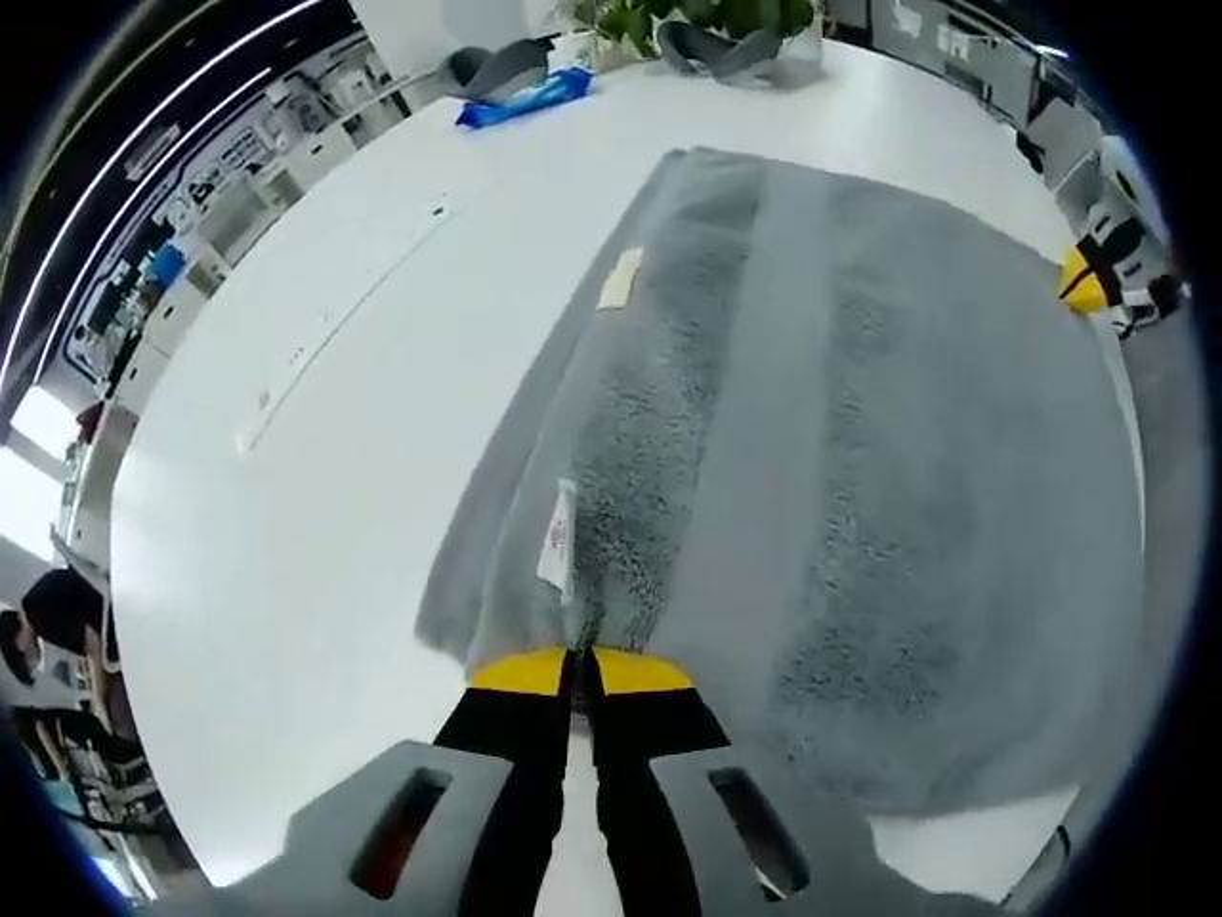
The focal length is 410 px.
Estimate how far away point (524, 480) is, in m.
0.142
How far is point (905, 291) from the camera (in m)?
0.133
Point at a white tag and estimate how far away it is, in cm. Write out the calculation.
Position in the image: (554, 568)
Opposite edges: (554, 585), (558, 482)
Apparent span = sqrt((558 - 554)^2 + (585 - 482)^2) = 103 px
Real span: about 3.4 cm
Distance = focal length * real span / apparent span = 410 * 3.4 / 103 = 13.5 cm
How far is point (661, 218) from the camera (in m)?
0.180
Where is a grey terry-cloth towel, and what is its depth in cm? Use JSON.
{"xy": [837, 440], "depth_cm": 12.0}
